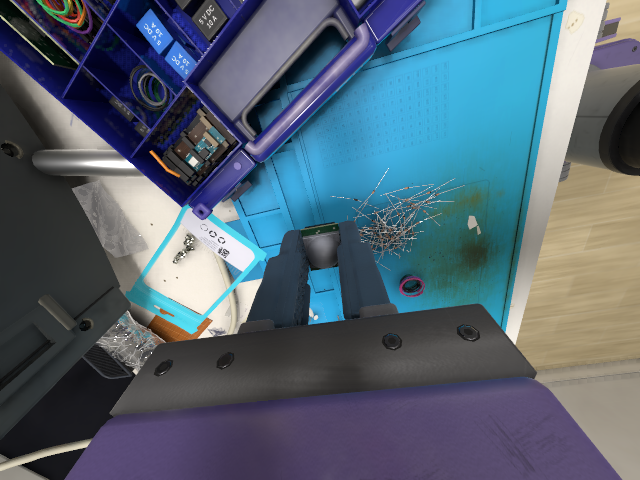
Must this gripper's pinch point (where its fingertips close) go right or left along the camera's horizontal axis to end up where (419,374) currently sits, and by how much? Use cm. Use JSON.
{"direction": "right", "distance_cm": 1.9}

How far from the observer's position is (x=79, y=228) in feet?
0.72

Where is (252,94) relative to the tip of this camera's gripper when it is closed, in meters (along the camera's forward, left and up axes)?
(0.012, 0.050, 0.105)

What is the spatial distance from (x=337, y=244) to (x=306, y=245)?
0.02m

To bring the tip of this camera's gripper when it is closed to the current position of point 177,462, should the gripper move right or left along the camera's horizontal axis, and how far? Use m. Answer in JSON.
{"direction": "left", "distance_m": 0.029}

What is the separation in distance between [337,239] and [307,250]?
20 mm

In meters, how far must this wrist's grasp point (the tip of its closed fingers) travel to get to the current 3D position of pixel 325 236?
0.01

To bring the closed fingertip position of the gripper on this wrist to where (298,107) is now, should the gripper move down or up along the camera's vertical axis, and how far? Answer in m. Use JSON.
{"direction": "up", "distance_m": 0.093}

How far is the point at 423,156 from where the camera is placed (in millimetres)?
224

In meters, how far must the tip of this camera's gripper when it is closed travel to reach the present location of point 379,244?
0.13

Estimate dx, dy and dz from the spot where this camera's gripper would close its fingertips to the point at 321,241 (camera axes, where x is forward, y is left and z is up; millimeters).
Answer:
(-12, 1, 2)

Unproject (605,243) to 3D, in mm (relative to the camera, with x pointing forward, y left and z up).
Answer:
(1128, -1372, -17)

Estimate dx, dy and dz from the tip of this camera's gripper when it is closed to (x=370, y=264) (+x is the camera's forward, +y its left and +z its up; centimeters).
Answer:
(-5.2, -2.0, -0.8)

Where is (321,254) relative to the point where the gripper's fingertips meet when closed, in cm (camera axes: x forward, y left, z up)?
(-1.4, 0.1, -0.6)

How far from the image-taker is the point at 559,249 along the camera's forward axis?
1.14 meters

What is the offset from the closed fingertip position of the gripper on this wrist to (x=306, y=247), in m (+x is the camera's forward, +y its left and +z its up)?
(-0.005, 0.011, -0.002)

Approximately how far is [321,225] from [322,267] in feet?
0.09

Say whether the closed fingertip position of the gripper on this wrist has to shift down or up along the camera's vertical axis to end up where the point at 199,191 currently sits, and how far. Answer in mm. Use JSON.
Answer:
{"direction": "up", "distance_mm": 42}

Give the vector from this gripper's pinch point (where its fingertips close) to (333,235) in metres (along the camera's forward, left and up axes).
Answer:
(-0.009, -0.006, 0.006)

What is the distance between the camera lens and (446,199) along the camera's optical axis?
0.24 metres
